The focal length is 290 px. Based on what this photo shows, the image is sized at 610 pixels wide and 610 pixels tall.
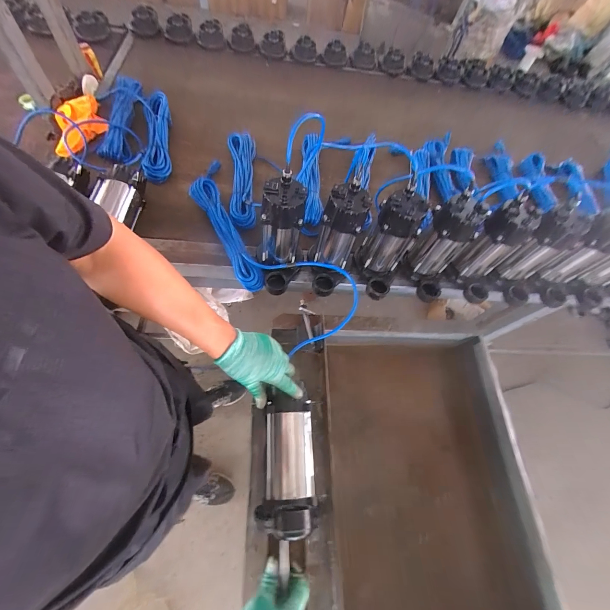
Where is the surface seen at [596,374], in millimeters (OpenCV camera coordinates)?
(1550, 369, 1543)

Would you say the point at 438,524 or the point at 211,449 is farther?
the point at 211,449

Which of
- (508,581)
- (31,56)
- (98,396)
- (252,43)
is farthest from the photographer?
(252,43)

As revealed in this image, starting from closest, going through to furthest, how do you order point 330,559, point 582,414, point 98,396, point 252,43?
point 98,396, point 330,559, point 252,43, point 582,414

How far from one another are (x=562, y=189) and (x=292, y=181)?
59.7cm

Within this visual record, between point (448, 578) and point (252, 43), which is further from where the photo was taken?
point (252, 43)

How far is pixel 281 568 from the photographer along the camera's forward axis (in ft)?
1.459

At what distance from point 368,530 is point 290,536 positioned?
40.7 centimetres

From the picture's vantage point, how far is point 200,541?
108.3 centimetres

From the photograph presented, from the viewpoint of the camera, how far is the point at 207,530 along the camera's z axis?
1.100m

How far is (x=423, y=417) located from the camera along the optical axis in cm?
76.5

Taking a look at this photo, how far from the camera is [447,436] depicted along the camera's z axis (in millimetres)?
742

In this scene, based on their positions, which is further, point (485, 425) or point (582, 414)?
point (582, 414)

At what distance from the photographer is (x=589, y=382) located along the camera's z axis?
5.053 ft

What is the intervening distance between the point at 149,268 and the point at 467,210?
62.0cm

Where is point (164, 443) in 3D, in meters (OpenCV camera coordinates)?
(-0.183, 0.179, 0.370)

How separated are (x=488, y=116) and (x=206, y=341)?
1.670 meters

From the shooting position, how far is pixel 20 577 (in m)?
0.187

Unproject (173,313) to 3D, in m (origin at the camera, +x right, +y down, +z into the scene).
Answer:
(-0.195, 0.012, 0.420)

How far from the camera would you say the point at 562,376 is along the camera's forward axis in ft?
5.078

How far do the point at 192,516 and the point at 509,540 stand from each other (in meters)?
1.043

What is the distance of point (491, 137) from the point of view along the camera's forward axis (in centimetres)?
136.2

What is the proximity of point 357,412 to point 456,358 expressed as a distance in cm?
30.1
